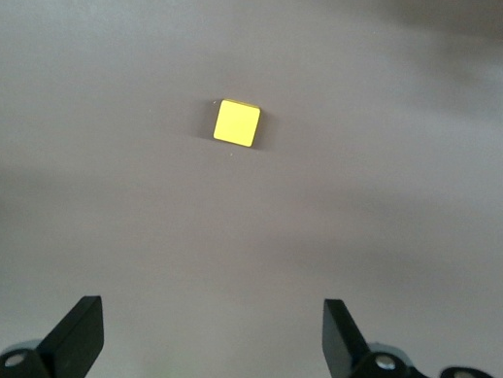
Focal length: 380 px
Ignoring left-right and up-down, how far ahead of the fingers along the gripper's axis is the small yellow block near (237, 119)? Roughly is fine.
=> ~32 centimeters
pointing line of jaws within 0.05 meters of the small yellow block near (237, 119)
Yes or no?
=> no
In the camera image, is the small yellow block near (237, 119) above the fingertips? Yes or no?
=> yes
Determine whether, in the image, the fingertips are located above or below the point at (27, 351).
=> above
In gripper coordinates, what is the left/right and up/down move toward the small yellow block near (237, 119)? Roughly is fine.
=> right: 1 centimeter, up: 9 centimeters
